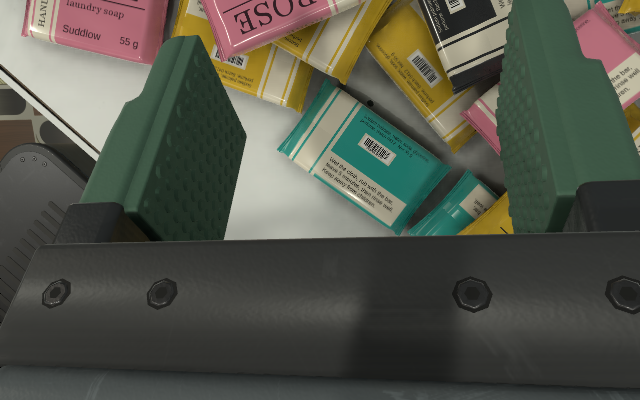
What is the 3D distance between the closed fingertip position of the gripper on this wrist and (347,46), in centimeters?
13.6

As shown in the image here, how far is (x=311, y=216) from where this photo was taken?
296mm

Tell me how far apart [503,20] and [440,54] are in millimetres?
33

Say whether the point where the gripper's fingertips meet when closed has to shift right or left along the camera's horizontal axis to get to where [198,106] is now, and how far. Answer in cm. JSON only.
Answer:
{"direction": "left", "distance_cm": 3.9}

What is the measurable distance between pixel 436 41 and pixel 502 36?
0.031 meters

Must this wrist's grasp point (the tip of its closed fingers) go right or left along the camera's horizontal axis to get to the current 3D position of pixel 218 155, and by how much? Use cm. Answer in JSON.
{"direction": "left", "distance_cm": 3.6}

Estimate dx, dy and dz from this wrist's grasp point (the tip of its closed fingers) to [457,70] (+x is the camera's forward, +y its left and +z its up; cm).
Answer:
(11.7, -5.9, 3.3)

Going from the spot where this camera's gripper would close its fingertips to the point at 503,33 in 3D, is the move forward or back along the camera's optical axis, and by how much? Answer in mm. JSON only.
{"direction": "forward", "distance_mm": 110}

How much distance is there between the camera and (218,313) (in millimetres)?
67

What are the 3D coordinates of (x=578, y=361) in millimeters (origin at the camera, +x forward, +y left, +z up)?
(55, -29, -18)

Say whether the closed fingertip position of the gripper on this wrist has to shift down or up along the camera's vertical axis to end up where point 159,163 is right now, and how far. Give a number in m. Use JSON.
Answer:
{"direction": "down", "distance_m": 0.024}

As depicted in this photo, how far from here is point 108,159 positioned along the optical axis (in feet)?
0.325

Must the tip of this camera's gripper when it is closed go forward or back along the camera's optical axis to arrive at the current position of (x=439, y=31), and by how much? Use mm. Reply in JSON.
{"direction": "forward", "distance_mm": 117}

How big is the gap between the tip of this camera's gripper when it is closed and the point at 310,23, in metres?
0.132

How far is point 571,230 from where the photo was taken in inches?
3.08

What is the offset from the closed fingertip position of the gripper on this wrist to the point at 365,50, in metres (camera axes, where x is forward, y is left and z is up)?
(0.154, -0.017, 0.054)

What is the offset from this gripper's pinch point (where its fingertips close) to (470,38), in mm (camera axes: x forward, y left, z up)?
(114, -65, 48)

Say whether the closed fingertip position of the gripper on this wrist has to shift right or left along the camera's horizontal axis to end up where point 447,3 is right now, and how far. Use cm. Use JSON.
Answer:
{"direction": "right", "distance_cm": 5.4}

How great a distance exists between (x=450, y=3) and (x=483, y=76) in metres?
0.040

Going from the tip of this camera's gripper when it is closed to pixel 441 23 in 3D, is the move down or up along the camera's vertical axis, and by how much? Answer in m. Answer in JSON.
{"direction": "up", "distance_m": 0.057}
